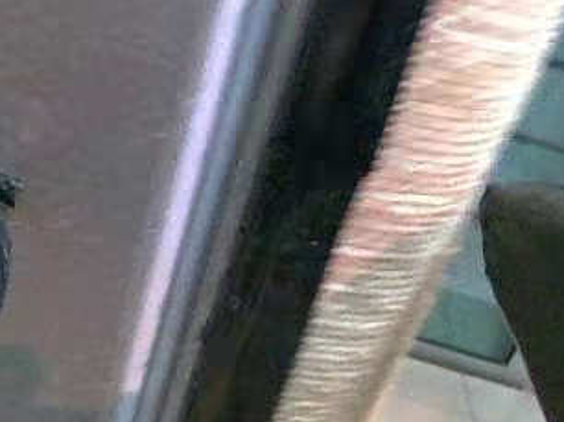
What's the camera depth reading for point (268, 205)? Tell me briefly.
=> 99 mm.
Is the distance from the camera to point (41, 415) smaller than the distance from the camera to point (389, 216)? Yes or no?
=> no
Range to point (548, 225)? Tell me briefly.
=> I'd estimate 93 mm.
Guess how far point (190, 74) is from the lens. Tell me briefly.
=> 97 mm, roughly.
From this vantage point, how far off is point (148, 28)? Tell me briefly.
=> Its depth is about 94 mm.
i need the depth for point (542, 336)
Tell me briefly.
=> I'd say 95 mm.
